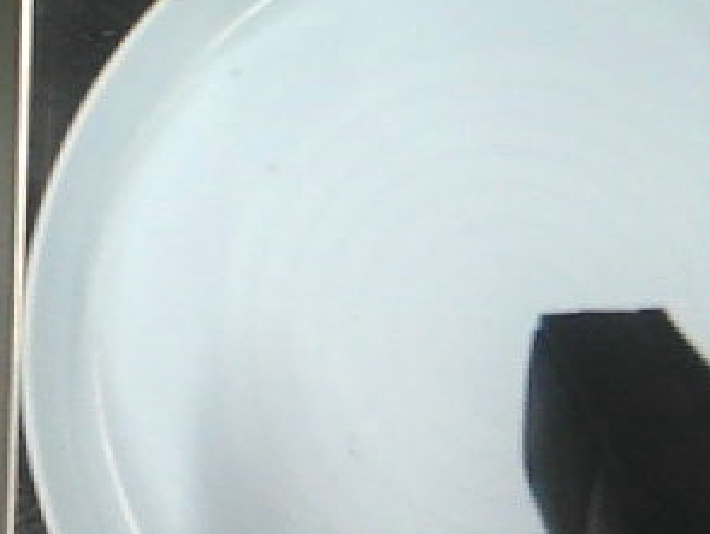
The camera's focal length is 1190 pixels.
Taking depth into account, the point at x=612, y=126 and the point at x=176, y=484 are 0.11 m apart.
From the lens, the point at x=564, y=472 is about 0.11 m away.
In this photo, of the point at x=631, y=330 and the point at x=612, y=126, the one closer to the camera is the point at x=631, y=330.
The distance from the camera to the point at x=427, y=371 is 0.23 m.
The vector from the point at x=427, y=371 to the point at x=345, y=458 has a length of 0.02 m.
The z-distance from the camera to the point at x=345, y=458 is 0.23 m.
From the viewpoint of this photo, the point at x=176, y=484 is 0.23 m away.
